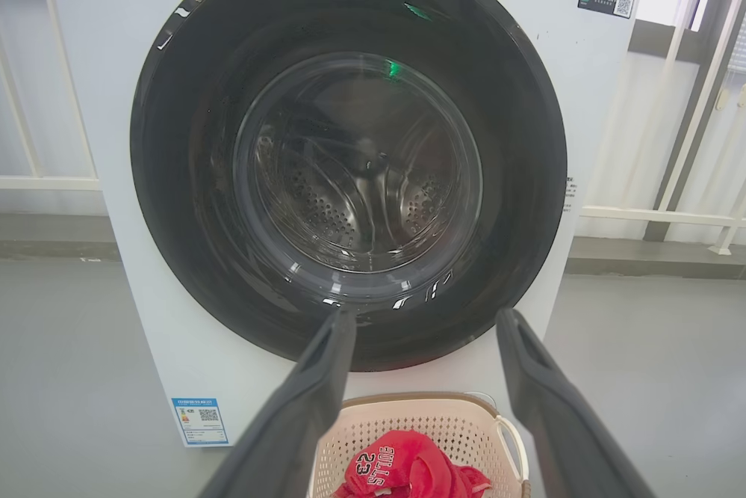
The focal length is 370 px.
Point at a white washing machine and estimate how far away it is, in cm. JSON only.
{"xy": [343, 143], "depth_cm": 46.2}
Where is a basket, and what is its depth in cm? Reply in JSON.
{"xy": [466, 427], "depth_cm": 60.6}
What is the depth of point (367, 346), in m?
0.506
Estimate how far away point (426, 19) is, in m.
0.351
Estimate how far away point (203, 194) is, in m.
0.408
